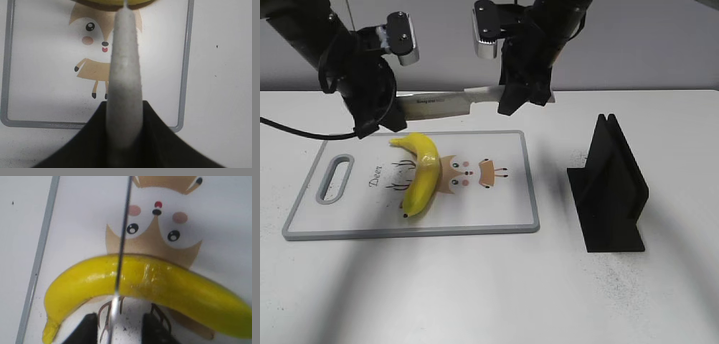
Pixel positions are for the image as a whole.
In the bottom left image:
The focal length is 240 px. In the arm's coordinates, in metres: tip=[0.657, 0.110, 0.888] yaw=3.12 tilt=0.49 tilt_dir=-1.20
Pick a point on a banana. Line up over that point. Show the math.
Banana: at (153, 285)
Spot straight below the gripper: (140, 314)
Offset right in the picture: about 0.013 m
Offset up in the picture: about 0.025 m
Picture right, in the arm's axes = (cos(yaw), sin(yaw)) = (cos(3.12), sin(3.12)) = (-1.000, 0.022)
Picture up, in the arm's axes = (-sin(yaw), cos(yaw)) = (-0.022, -1.000)
Move = offset right * picture right + offset up * picture up = 0.013 * (-1.000, 0.022) + 0.025 * (-0.022, -1.000) = (-0.014, -0.025) m
New position = tip + move = (0.657, 0.110) + (-0.014, -0.025) = (0.643, 0.085) m
Length of the move = sqrt((-0.014)^2 + (-0.025)^2) = 0.029 m
Lined up already (within 0.02 m)? 0.029 >= 0.02, so no
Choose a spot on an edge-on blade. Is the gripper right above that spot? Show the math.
Edge-on blade: at (126, 216)
Spot straight below the gripper: (140, 314)
Offset right in the picture: about -0.013 m
Offset up in the picture: about 0.091 m
Picture right, in the arm's axes = (cos(yaw), sin(yaw)) = (cos(3.12), sin(3.12)) = (-1.000, 0.022)
Picture up, in the arm's axes = (-sin(yaw), cos(yaw)) = (-0.022, -1.000)
Move = offset right * picture right + offset up * picture up = -0.013 * (-1.000, 0.022) + 0.091 * (-0.022, -1.000) = (0.011, -0.091) m
New position = tip + move = (0.657, 0.110) + (0.011, -0.091) = (0.668, 0.019) m
Length of the move = sqrt(0.011^2 + (-0.091)^2) = 0.092 m
Lined up (within 0.02 m)? 0.092 >= 0.02, so no
